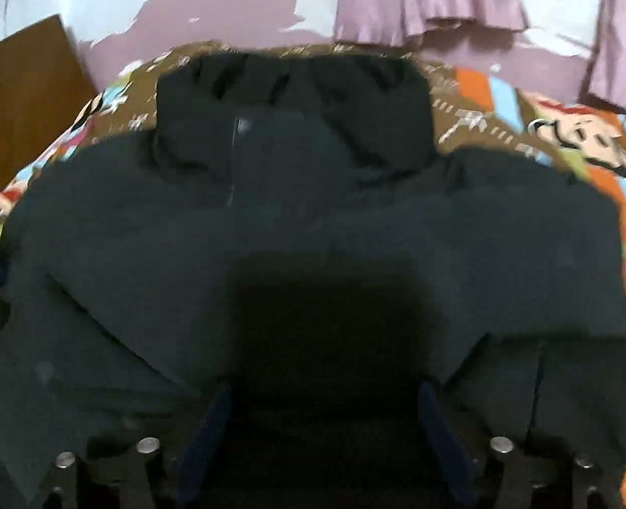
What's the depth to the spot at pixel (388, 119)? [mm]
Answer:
Estimated at 199 millimetres.
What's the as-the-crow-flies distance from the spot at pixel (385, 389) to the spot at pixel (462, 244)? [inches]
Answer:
I'd say 3.3 inches.
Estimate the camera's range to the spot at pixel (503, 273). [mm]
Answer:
The spot at pixel (503, 273) sits about 135 millimetres away.
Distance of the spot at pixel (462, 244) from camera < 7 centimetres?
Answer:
no
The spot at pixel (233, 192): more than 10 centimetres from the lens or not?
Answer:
yes
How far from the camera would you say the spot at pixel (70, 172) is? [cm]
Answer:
Looks like 24.0 centimetres.
